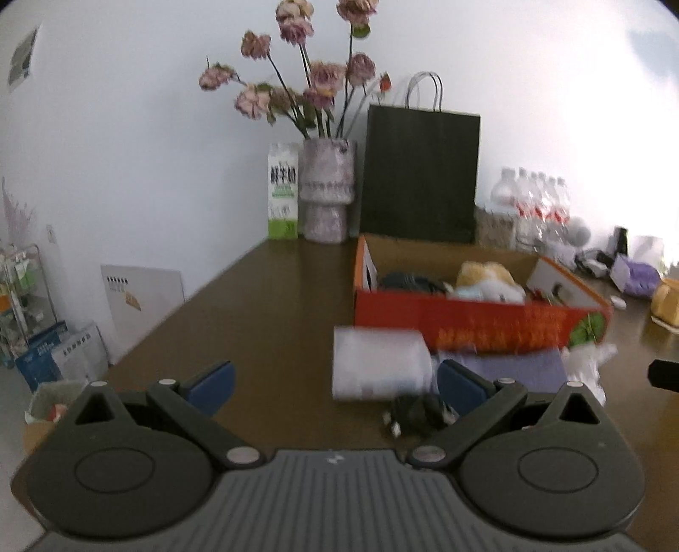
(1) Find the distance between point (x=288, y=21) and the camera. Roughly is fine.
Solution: About 431 mm
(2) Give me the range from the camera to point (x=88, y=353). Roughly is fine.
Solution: About 1078 mm
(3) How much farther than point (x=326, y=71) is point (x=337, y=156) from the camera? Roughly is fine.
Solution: About 151 mm
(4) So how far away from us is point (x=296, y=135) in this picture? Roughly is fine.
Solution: About 754 mm
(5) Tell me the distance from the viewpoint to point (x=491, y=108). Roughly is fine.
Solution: About 649 mm
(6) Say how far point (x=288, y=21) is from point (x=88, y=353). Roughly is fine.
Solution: About 1458 mm
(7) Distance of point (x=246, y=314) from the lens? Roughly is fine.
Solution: About 407 mm
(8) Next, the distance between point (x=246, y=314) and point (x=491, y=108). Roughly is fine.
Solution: About 748 mm
